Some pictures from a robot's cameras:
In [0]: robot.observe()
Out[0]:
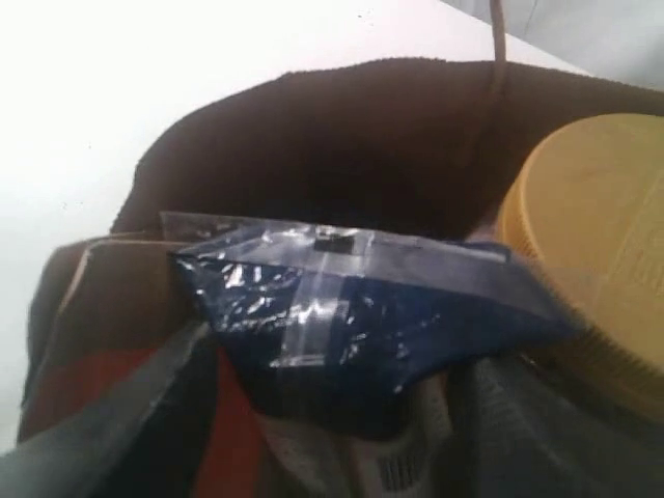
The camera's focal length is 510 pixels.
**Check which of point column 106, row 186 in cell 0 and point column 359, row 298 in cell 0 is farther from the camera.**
point column 106, row 186 in cell 0

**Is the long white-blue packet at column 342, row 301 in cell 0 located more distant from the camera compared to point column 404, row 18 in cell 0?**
no

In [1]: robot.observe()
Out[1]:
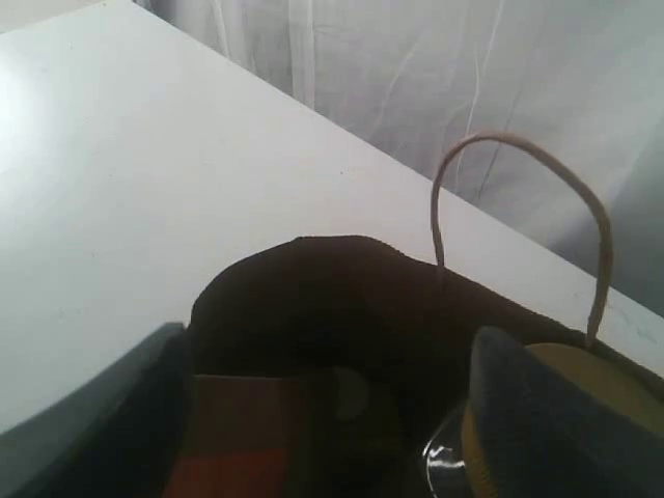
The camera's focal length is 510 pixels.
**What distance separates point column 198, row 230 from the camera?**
24.3 in

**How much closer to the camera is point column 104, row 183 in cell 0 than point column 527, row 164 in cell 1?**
8.1 in

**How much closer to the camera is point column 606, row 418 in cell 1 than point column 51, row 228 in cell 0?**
15.5 in

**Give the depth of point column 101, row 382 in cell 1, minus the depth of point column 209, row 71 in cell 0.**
-18.6 in

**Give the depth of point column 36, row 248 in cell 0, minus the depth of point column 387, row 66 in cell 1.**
-12.8 in

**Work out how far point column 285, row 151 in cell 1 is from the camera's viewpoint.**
28.7 in

